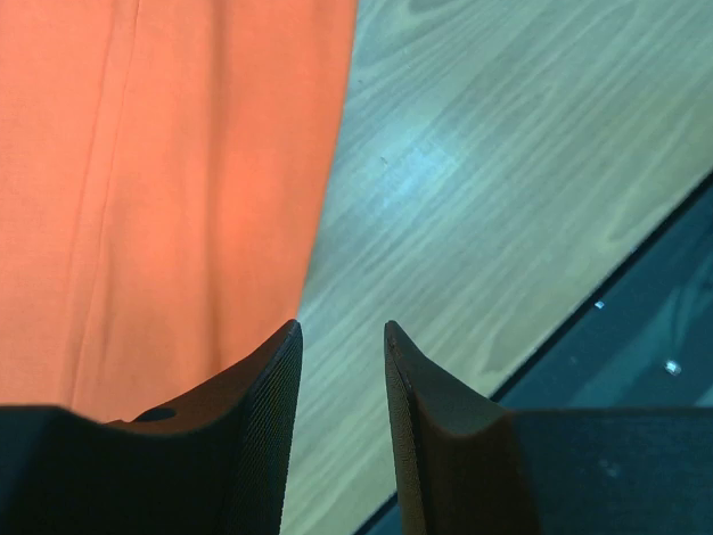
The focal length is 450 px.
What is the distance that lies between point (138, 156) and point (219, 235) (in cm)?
4.6

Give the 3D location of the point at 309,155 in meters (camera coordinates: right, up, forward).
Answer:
(-0.021, 0.050, 0.201)

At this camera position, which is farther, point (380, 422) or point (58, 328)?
point (380, 422)

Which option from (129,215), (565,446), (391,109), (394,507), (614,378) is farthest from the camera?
(614,378)

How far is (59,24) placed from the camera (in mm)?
169

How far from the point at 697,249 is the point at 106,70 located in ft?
1.12

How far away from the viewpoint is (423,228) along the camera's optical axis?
0.23m

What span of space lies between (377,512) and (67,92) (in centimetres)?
26.3

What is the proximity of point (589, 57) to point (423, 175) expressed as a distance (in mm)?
111

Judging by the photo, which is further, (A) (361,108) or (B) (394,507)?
(B) (394,507)

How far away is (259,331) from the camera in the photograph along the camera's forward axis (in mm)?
212

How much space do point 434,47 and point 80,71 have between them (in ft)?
0.50

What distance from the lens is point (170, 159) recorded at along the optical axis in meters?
0.19

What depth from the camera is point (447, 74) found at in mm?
216

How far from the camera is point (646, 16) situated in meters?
0.24

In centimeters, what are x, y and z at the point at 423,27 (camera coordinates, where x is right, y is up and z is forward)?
(3.1, 11.2, 20.8)

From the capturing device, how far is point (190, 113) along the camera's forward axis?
0.616 feet

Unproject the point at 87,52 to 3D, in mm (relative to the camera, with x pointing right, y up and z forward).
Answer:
(-104, 83, 173)

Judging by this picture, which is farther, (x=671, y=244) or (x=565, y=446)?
(x=671, y=244)

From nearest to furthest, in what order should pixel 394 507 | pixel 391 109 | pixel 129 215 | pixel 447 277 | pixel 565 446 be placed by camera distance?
pixel 565 446, pixel 129 215, pixel 391 109, pixel 447 277, pixel 394 507

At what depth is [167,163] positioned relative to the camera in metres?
0.19

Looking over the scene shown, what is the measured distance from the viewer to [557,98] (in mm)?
234

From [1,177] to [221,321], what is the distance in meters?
0.10
